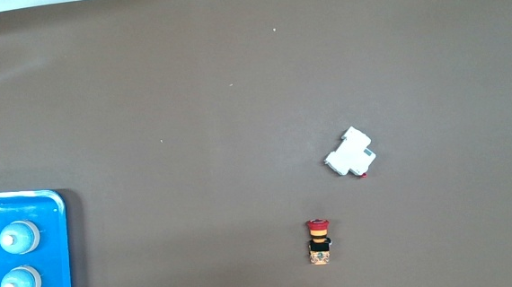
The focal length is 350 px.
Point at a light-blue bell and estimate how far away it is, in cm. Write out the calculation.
Pixel: (21, 235)
Edges: (19, 221), (19, 253)
Span in the image = 253 - 221 = 32 px
Physical span ≈ 6.0 cm
Depth = focal length · physical span / span in the image = 350 · 6.0 / 32 = 65.6 cm
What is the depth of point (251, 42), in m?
0.639
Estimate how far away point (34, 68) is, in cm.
66.4
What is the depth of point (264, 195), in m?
0.647
